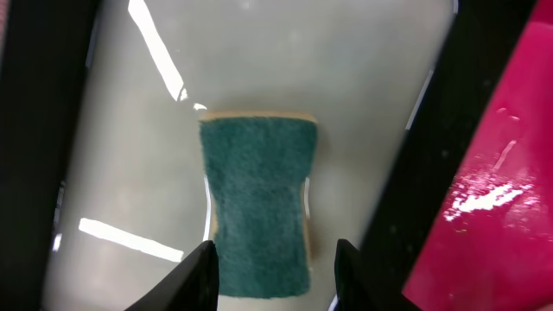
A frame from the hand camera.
fingertips → the dark green sponge	4.9 cm.
